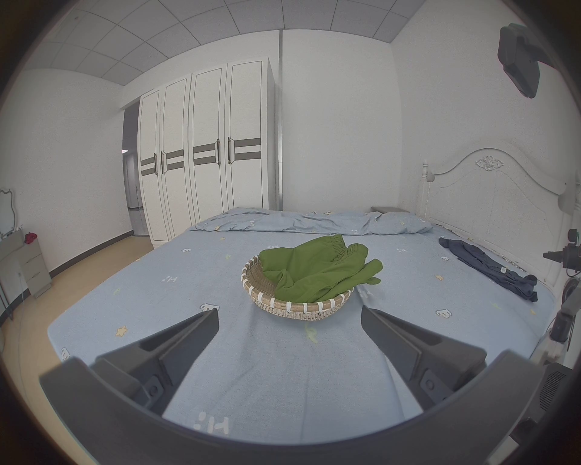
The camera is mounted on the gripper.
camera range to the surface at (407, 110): 51.5 in
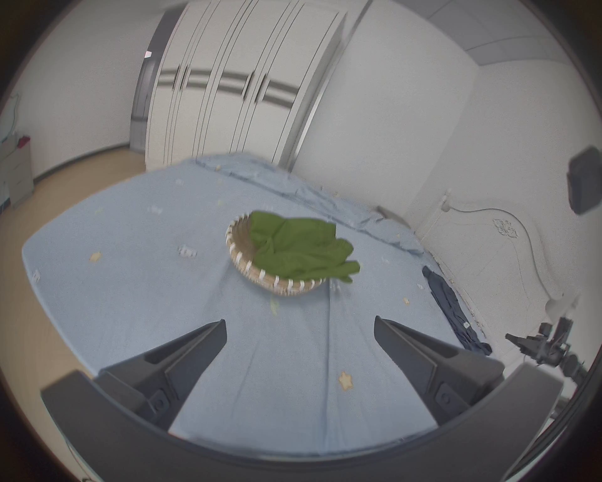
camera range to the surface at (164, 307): 9.1 in
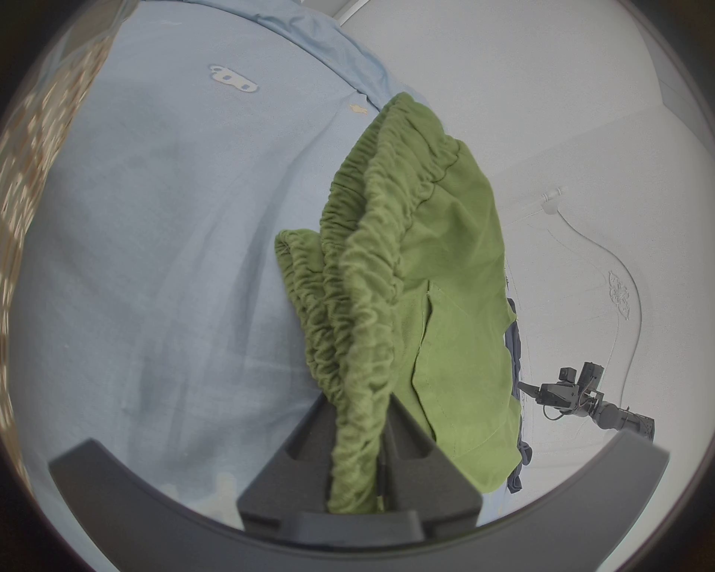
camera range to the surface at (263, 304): 2.9 in
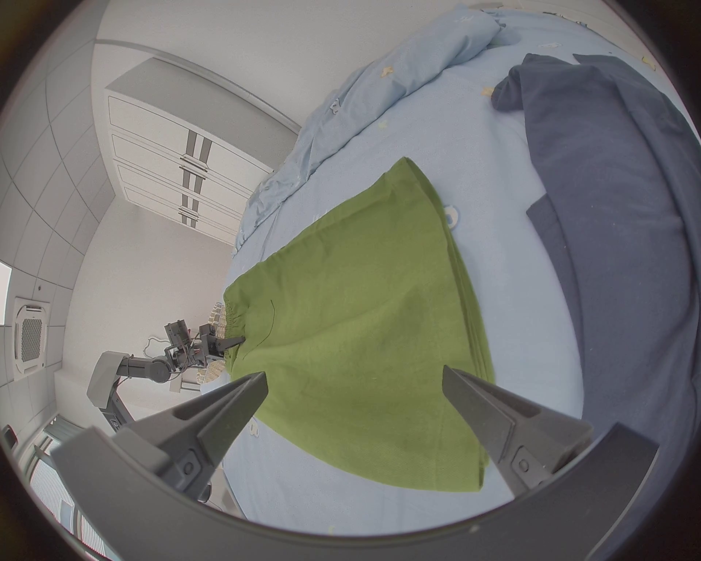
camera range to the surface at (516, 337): 3.5 in
